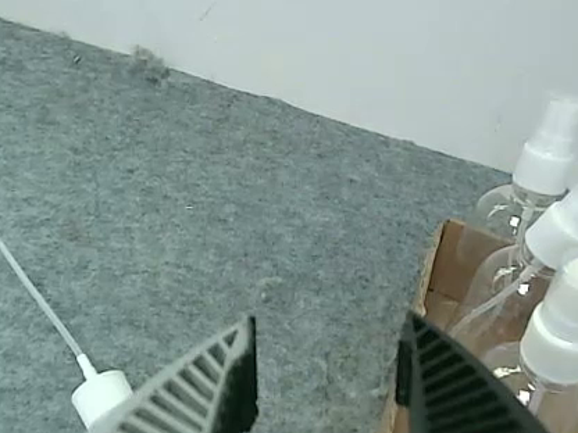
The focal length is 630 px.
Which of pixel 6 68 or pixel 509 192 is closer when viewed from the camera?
pixel 509 192

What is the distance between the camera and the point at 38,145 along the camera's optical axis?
39.3 cm

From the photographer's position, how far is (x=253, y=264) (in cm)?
35.0

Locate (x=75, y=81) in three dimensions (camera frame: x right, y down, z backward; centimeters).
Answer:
(-14.9, -9.4, -45.2)

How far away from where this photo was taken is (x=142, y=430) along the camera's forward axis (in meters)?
0.094

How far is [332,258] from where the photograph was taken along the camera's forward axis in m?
0.366

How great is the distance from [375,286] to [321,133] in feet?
0.492

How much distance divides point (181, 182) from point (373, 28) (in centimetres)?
17.0

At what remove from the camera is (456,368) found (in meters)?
0.108

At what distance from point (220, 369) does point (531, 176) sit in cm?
19.5

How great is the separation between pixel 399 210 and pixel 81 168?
200 mm

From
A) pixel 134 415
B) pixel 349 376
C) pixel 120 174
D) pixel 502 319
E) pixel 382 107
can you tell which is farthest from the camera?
pixel 382 107

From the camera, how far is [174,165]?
1.318 ft

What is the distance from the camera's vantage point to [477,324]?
0.260m

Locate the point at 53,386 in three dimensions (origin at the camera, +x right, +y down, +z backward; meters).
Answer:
(-0.101, 0.073, -0.275)

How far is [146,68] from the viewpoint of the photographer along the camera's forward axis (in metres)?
0.472

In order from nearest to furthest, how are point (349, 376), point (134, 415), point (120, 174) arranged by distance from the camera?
point (134, 415), point (349, 376), point (120, 174)

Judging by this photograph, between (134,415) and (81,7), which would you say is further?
(81,7)

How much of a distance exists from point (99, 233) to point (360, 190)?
0.170 m

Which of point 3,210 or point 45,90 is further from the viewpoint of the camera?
point 45,90

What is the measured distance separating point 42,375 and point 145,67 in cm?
26.3

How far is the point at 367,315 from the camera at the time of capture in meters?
0.337

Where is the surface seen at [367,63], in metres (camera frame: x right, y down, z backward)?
(0.056, -0.110, -0.450)
